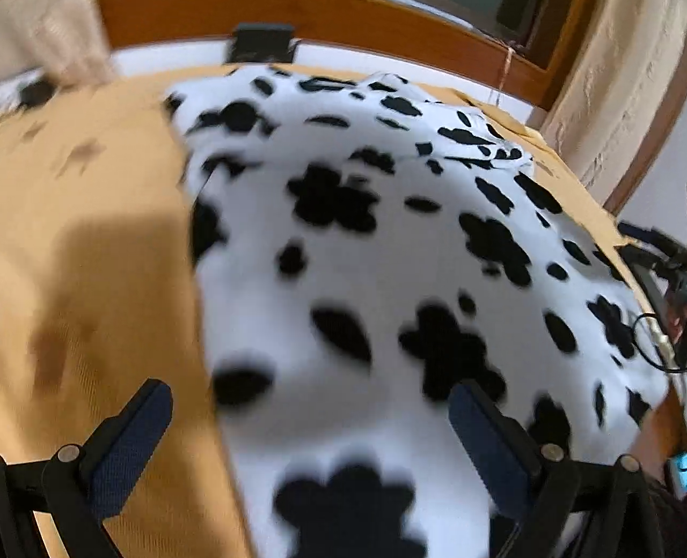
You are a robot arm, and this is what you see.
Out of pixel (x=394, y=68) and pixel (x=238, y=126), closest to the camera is pixel (x=238, y=126).
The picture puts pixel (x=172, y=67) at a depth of 43 cm.
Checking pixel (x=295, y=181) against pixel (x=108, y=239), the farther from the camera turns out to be pixel (x=295, y=181).
